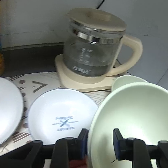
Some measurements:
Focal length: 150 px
* **lens-to-kettle located at (x=95, y=47) distance (mm):** 346
* **distance from the spot at pixel (x=110, y=75) to the kettle located at (x=95, y=47) (mm):** 143
* **deeper object, the spot at pixel (x=31, y=116) vs the spot at pixel (x=110, y=75):** spot at pixel (x=110, y=75)
* **nearer of the spot at pixel (x=99, y=8) and the spot at pixel (x=55, y=114):** spot at pixel (x=55, y=114)
* **the spot at pixel (x=87, y=1) range from camera (mm):** 433
* **the spot at pixel (x=129, y=8) vs the spot at pixel (x=134, y=29) nearer:** spot at pixel (x=129, y=8)
* **d(the spot at pixel (x=55, y=114), the spot at pixel (x=31, y=116)) (mm):** 63
